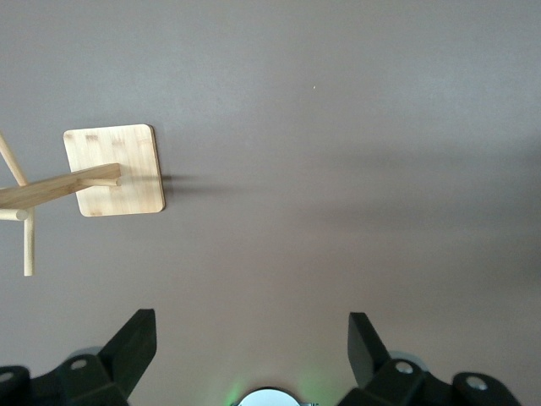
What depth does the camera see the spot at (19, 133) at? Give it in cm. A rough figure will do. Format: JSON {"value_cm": 59}
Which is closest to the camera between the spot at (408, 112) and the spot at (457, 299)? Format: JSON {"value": "spot at (408, 112)"}
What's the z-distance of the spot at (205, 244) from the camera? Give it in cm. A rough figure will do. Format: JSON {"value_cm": 63}
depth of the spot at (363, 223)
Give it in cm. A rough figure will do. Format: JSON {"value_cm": 61}
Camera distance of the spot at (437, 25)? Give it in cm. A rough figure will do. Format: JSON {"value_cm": 53}
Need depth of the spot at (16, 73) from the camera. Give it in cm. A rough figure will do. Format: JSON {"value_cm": 56}
